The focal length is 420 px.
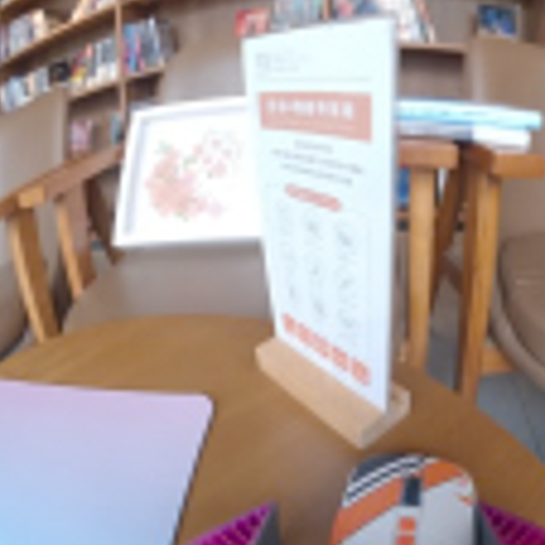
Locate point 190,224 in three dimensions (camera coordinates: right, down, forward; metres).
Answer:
(-0.152, -0.091, 0.762)

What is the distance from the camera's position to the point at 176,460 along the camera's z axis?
22.5 cm

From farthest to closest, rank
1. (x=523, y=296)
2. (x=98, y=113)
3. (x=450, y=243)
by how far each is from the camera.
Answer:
(x=98, y=113) → (x=450, y=243) → (x=523, y=296)

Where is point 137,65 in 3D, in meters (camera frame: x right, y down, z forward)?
(-0.632, -0.906, 1.588)

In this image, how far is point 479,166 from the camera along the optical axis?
0.442 metres

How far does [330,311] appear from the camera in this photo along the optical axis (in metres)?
0.224

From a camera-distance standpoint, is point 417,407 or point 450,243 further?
point 450,243

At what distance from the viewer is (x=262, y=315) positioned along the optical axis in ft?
1.701

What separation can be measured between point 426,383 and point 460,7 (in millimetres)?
1858

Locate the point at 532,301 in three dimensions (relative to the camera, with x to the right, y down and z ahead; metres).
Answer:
(0.337, 0.028, 0.479)

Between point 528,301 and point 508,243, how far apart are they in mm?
201

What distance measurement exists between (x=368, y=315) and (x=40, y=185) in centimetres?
60.9

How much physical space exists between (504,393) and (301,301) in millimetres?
892

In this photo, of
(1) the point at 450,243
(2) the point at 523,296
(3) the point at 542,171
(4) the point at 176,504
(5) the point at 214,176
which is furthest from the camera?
(1) the point at 450,243

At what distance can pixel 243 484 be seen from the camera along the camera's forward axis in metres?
0.207

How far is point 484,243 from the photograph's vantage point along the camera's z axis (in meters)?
0.494

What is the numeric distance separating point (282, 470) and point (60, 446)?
0.159 metres

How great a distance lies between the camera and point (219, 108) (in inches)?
30.69

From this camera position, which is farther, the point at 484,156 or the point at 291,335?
the point at 484,156

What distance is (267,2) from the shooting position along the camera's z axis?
1608 millimetres

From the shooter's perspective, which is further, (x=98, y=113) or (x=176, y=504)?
(x=98, y=113)

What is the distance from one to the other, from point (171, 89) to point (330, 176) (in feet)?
2.520

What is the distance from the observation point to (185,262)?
2.276ft
